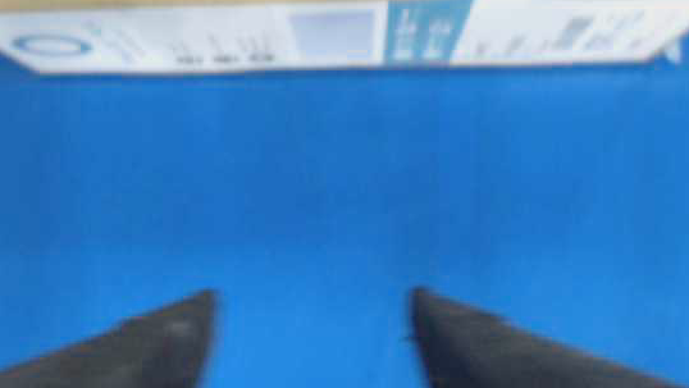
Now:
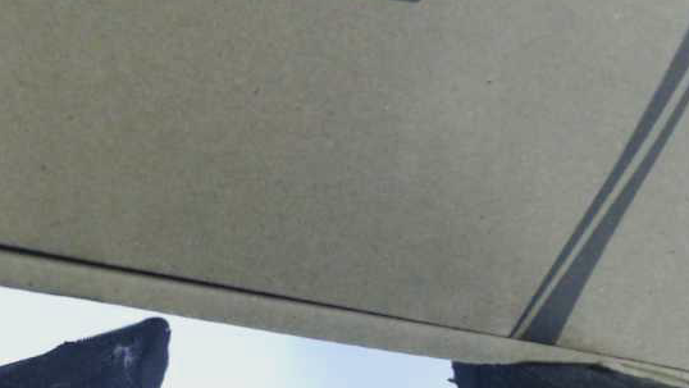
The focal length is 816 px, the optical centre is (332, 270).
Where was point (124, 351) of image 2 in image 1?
on the gripper
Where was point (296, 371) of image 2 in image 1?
out of view
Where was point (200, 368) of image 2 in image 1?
out of view
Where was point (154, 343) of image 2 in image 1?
on the gripper
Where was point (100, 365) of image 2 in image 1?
on the gripper
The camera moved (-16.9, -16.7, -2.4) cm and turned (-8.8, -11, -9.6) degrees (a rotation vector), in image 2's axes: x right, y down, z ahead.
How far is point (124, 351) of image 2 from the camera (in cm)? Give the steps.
Match in image 1: it moves with the camera, so can't triangulate
Depth by eye ≈ 13.7 cm
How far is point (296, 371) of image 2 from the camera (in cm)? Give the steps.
Match in image 1: out of view, so can't triangulate
Depth by eye ≈ 32.3 cm
